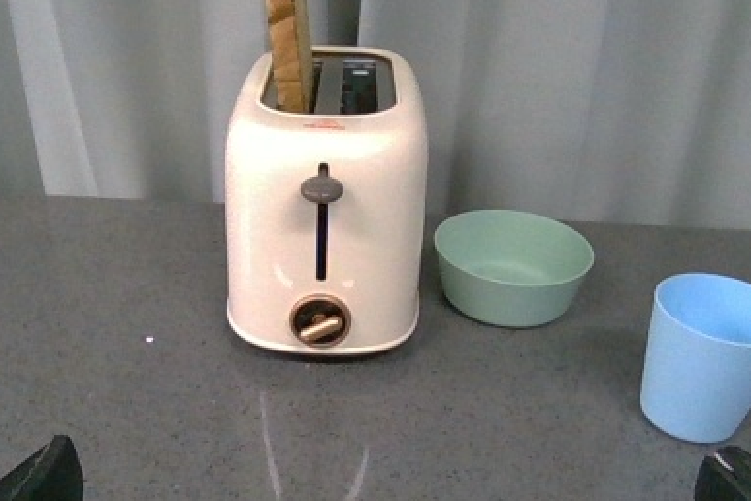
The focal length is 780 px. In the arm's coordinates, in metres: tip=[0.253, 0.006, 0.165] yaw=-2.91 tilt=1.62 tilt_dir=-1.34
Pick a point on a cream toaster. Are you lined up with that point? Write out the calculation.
Cream toaster: pixel (325, 208)
Where the gripper would land, going straight down: below the image
Offset right in the image ≈ 0.002 m
Offset up in the image ≈ 0.352 m
Image right, in the arm's axes = (cos(yaw), sin(yaw)) = (cos(-2.91), sin(-2.91)) = (-0.973, -0.230)
Image up, in the arm's axes = (-sin(yaw), cos(yaw)) = (0.230, -0.973)
Move = offset right × image right + offset up × image up = 0.002 × (-0.973, -0.230) + 0.352 × (0.230, -0.973) = (0.079, -0.343) m
Target = tip + move = (0.253, 0.006) + (0.079, -0.343) = (0.332, -0.337) m
Length of the move = √(0.079² + (-0.343)²) = 0.352 m
Lined up (within 0.02 m)? 0.352 ≥ 0.02, so no
